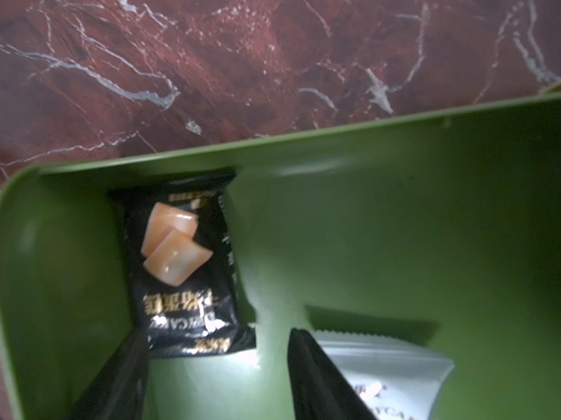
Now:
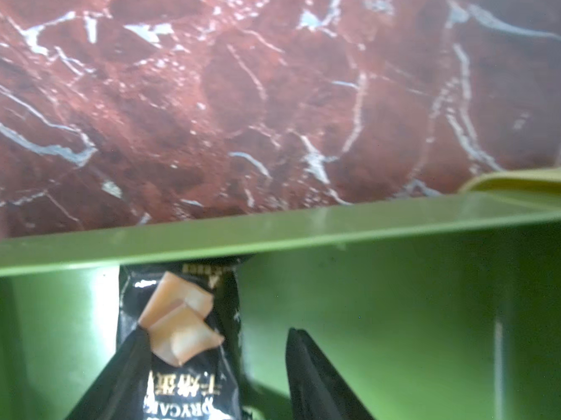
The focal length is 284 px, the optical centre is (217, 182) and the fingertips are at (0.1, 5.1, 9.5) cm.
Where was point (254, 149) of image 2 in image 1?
[321, 84]
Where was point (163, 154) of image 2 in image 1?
[238, 94]
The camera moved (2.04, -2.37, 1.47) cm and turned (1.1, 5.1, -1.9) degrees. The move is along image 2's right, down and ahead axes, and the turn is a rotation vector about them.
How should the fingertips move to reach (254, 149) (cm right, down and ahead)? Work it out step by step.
Match in image 1: (321, 84)
Lens distortion: small
Corrected for the turn = (321, 84) rotated by (-1.1, -5.1, 1.9) degrees = (296, 96)
Parallax in y = 96 - 149 = -53 px
Pixels from centre = 96 - 182 = -86 px
Depth = (focal length * move down - pixels from centre * move ahead) / parallax = (284 * (-2.37) - (-86) * 1.47) / (-53) = (-673.08 - (-126.42)) / (-53) = -546.66 / (-53) = 10.3 cm
Right of the camera = (x - centre x) * depth / focal length = (254 - 217) * 10.3 / 284 = 1.3 cm
Down from the camera = (y - centre y) * depth / focal length = (149 - 182) * 10.3 / 284 = -1.2 cm
Offset = (right, down, depth) - fingertips = (1.3, -1.2, 10.3) - (0.1, 5.1, 9.5) = (1.2, -6.3, 0.8) cm
Is that point where the fingertips would close? no
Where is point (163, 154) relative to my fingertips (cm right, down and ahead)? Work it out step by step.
Match in image 1: (238, 94)
Lens distortion: small
Corrected for the turn = (238, 94) rotated by (-1.1, -5.1, 1.9) degrees = (215, 101)
Parallax in y = 101 - 154 = -53 px
Pixels from centre = 101 - 182 = -81 px
Depth = (focal length * move down - pixels from centre * move ahead) / parallax = (284 * (-2.37) - (-81) * 1.47) / (-53) = (-673.08 - (-119.07)) / (-53) = -554.01 / (-53) = 10.5 cm
Right of the camera = (x - centre x) * depth / focal length = (163 - 217) * 10.5 / 284 = -2.0 cm
Down from the camera = (y - centre y) * depth / focal length = (154 - 182) * 10.5 / 284 = -1.0 cm
Offset = (right, down, depth) - fingertips = (-2.0, -1.0, 10.5) - (0.1, 5.1, 9.5) = (-2.1, -6.1, 1.0) cm
Is that point where the fingertips would close? no
